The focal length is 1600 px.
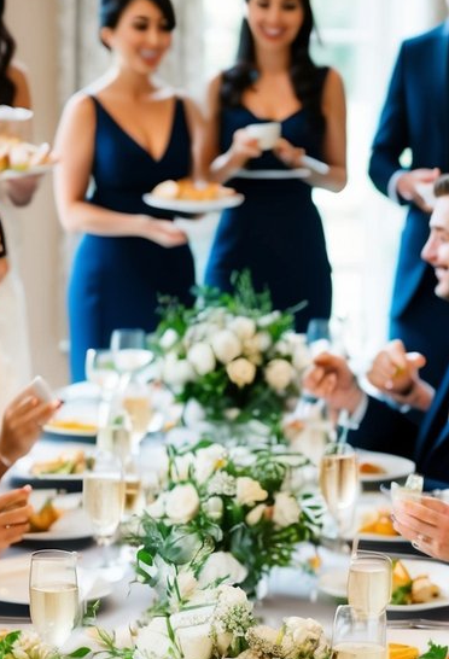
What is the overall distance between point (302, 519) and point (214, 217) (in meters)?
4.41

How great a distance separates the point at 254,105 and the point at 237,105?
72 mm

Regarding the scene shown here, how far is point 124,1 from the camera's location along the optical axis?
5392mm

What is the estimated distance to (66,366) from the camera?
22.8ft

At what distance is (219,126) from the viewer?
223 inches

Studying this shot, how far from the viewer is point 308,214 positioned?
18.9 ft

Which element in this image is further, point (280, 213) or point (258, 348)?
point (280, 213)

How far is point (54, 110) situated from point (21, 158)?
199cm

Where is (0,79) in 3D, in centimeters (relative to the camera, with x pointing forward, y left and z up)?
(516, 71, 79)

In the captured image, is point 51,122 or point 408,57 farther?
point 51,122

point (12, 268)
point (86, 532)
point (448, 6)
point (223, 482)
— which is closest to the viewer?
point (223, 482)

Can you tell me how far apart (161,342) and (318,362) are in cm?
39

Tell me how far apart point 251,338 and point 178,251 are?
7.08 ft

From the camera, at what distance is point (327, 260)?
5848mm

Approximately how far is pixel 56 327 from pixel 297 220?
4.91 ft

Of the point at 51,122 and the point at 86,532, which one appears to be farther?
the point at 51,122

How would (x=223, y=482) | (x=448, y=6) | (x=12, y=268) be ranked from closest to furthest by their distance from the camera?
(x=223, y=482) → (x=12, y=268) → (x=448, y=6)

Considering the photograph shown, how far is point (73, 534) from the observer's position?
3.00 meters

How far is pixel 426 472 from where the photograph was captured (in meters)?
3.72

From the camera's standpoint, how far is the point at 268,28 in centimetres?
557

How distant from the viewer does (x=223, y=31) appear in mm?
7079

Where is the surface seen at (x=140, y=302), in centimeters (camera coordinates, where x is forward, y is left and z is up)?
(550, 29, 9)

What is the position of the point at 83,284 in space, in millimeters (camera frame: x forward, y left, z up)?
(5553, 486, 155)
